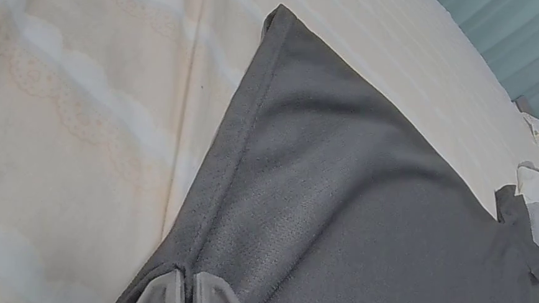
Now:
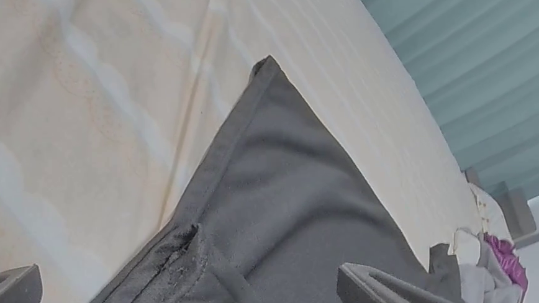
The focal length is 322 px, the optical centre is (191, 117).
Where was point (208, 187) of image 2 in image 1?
[223, 178]
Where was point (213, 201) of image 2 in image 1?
[231, 193]
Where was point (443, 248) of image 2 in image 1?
[509, 190]
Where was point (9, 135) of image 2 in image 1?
out of view
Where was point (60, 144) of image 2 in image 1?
[23, 160]
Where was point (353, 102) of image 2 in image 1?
[389, 43]
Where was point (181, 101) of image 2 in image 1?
[176, 77]
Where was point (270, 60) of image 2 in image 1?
[282, 10]
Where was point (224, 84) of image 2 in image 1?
[230, 47]
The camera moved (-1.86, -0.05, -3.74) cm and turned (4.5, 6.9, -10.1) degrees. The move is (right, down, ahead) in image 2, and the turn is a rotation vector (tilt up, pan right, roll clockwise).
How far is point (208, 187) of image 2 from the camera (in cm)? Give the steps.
Same point in image 1: (223, 178)
Lens distortion: small
Corrected for the turn = (223, 178) rotated by (-4.5, -6.9, 10.1) degrees = (171, 206)
Parallax in x = 171 - 208 = -37 px
Pixels from centre = 171 - 191 = -20 px
Depth = (focal length * move right - pixels from centre * move ahead) / parallax = (322 * (-1.86) - (-20) * (-3.74)) / (-37) = (-598.92 - 74.8) / (-37) = -673.72 / (-37) = 18.2 cm
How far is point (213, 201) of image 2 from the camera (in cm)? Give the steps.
Same point in image 1: (231, 193)
Lens distortion: small
Corrected for the turn = (231, 193) rotated by (-4.5, -6.9, 10.1) degrees = (176, 222)
Parallax in x = 176 - 213 = -37 px
Pixels from centre = 176 - 191 = -15 px
Depth = (focal length * move right - pixels from centre * move ahead) / parallax = (322 * (-1.86) - (-15) * (-3.74)) / (-37) = (-598.92 - 56.1) / (-37) = -655.02 / (-37) = 17.7 cm
